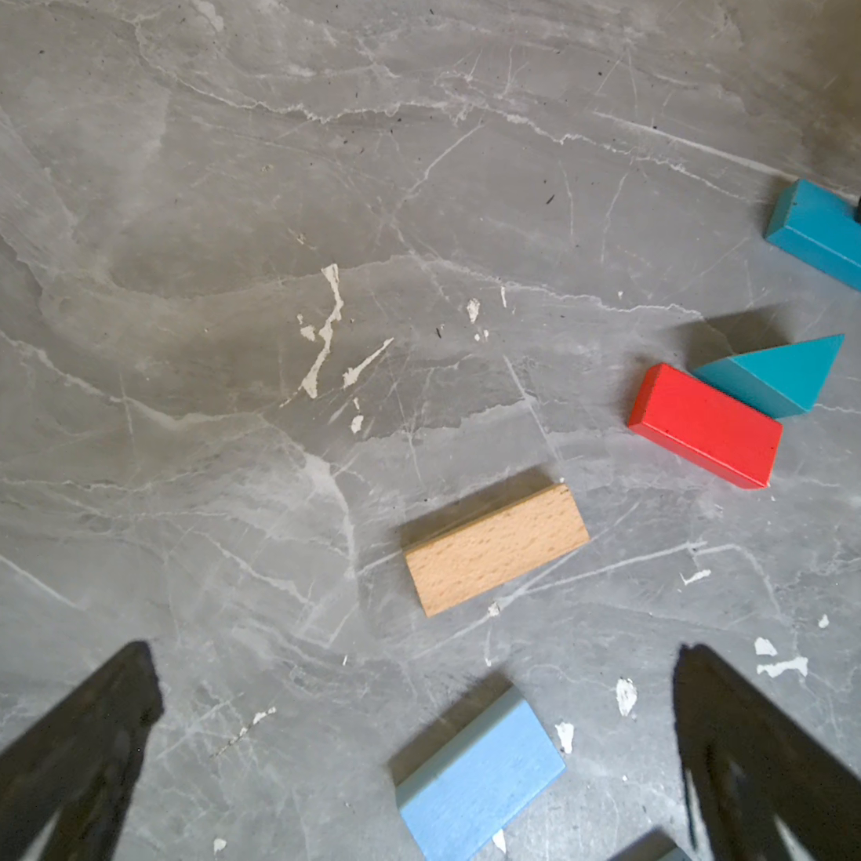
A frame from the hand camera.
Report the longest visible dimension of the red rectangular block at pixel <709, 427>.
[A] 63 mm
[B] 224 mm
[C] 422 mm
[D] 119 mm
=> [A] 63 mm
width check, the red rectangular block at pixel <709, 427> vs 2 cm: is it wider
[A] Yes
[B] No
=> [A] Yes
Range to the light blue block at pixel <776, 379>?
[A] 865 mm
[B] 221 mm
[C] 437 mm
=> [B] 221 mm
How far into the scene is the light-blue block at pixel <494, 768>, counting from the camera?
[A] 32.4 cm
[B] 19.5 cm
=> [B] 19.5 cm
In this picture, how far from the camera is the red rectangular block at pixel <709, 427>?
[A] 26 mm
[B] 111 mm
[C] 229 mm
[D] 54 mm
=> [C] 229 mm
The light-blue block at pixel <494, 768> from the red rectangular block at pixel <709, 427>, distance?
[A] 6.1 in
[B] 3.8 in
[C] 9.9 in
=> [A] 6.1 in
